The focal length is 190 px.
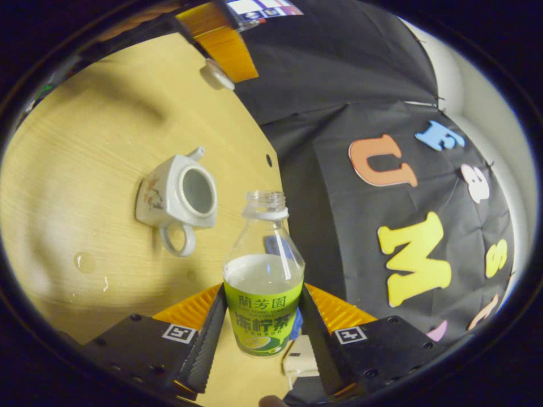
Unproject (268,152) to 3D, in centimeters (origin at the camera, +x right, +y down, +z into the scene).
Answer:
(-1.1, -27.7, 83.2)

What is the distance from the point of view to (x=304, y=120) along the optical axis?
3.411ft

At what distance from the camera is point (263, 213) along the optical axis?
0.107 metres

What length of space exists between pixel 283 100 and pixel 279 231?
1.121m

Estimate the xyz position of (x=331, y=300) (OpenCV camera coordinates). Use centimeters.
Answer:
(4.2, 7.5, 10.2)

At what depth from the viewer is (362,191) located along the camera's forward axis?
72.8 centimetres

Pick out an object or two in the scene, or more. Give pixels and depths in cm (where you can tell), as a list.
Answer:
- lidless teapot [178, 197]
- water bottle [263, 283]
- lid [216, 74]: 11.9 cm
- table [73, 170]

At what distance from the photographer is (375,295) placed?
497 millimetres

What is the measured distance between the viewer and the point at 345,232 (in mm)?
670

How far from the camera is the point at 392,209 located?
643 mm

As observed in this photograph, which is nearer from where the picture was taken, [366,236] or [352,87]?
[366,236]

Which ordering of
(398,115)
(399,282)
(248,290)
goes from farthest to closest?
(398,115) → (399,282) → (248,290)

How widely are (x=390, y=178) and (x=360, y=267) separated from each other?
0.486 metres

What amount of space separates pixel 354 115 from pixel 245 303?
1273 mm

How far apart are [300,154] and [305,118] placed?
0.346 metres

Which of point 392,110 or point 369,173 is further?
point 392,110

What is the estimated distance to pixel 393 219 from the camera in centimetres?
62.2

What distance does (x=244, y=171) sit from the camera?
0.484 metres
